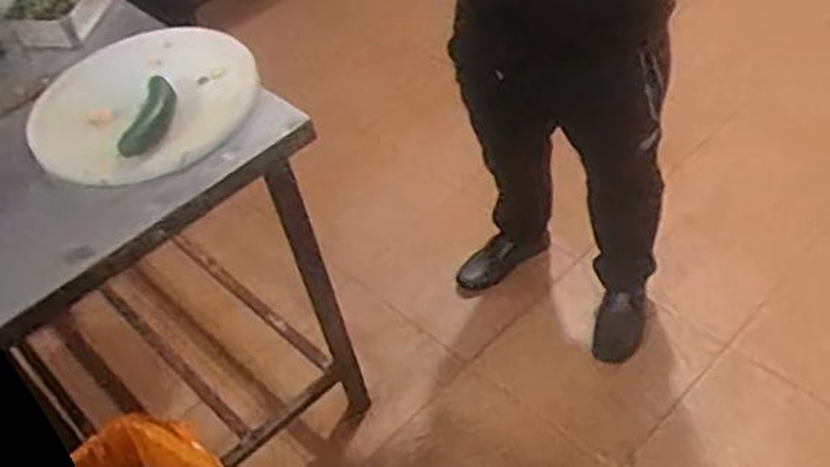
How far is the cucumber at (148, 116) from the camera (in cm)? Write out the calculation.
Edge pixels: (164, 77), (124, 157)
Real size ≈ 14.0 cm
Apparent size = sqrt((164 - 124)^2 + (157 - 77)^2) = 89 px
Focal length ≈ 850 px
Distance from the camera = focal length * real size / apparent size = 850 * 14.0 / 89 = 133.7 cm
